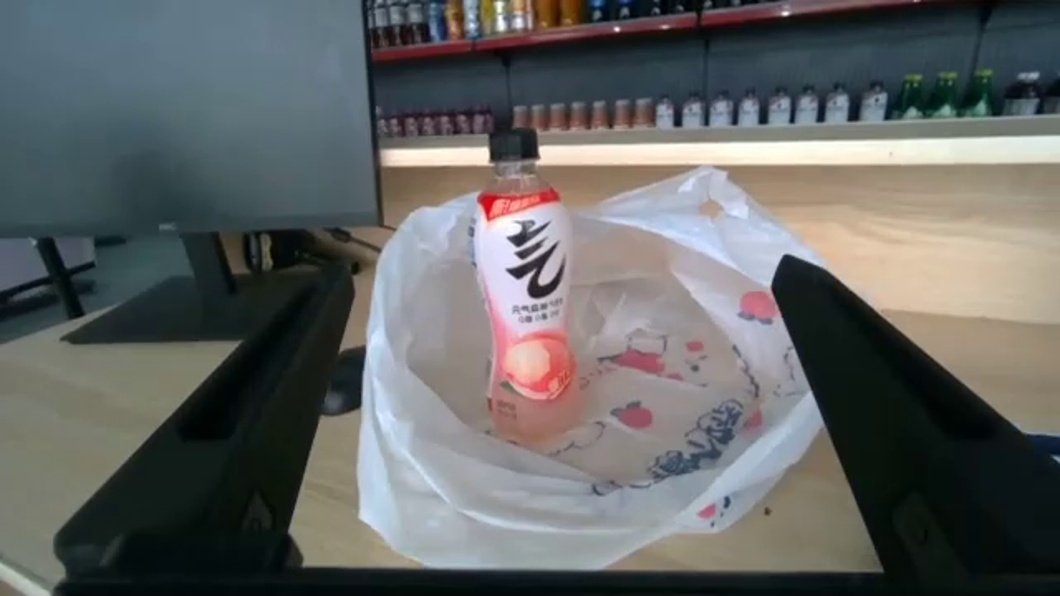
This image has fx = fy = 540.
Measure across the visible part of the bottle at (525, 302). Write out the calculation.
Real span ≈ 19.7 cm
Edges: (513, 131), (535, 442)
Span in the image = sqrt((535 - 513)^2 + (442 - 131)^2) = 312 px
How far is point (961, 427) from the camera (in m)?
0.077
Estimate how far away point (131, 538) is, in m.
0.057
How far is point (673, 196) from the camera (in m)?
0.376
